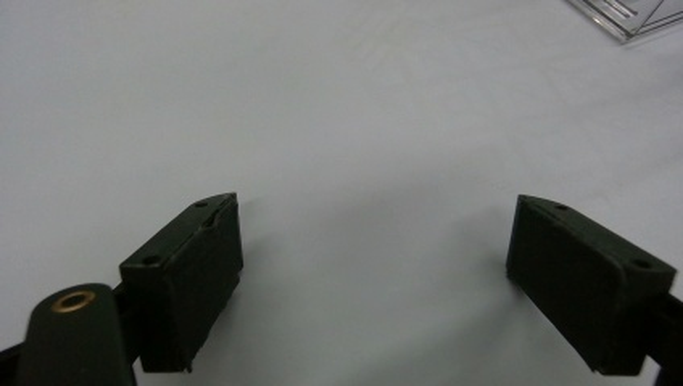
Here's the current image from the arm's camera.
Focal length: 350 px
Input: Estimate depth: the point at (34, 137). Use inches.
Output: 5.2 in
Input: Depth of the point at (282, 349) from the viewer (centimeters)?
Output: 9.6 cm
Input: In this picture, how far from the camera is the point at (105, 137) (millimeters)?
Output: 131 mm
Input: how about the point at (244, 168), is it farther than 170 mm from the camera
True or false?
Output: False
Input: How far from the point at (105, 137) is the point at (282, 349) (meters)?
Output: 0.103 m
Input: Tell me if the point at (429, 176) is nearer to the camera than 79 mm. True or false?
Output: False
